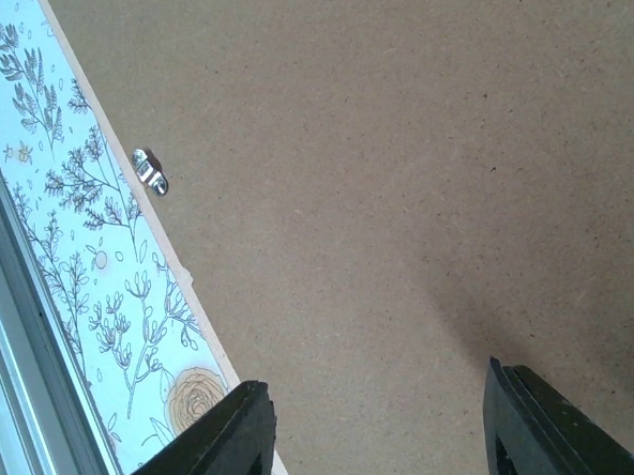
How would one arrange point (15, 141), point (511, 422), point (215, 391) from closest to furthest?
point (511, 422)
point (215, 391)
point (15, 141)

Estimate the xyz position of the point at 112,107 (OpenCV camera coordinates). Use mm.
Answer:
(-90, -58, 215)

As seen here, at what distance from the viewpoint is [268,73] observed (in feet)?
0.566

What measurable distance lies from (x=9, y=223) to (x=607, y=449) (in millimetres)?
325

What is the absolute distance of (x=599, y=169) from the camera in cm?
11.7

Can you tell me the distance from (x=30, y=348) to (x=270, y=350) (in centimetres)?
18.9

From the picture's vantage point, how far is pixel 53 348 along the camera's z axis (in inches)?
10.62

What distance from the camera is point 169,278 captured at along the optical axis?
22.3 centimetres

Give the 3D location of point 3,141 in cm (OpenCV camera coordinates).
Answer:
(-19.0, -5.9, 30.1)

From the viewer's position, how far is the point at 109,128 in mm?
218

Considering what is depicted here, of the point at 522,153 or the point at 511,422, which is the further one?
the point at 522,153

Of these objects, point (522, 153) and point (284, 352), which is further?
point (284, 352)

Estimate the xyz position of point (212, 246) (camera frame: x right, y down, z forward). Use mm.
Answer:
(-39, 4, 181)

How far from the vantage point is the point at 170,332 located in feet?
0.725

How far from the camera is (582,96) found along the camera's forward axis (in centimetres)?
12.0

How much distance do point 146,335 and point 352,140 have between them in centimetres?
14.4

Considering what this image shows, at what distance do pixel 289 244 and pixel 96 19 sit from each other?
5.97 inches

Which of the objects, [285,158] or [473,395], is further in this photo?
[285,158]

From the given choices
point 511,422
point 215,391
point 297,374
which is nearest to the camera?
point 511,422

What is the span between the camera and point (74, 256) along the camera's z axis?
10.26 inches

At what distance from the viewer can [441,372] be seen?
0.444 feet

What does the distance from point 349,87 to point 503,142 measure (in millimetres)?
56

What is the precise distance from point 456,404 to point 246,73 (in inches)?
5.45
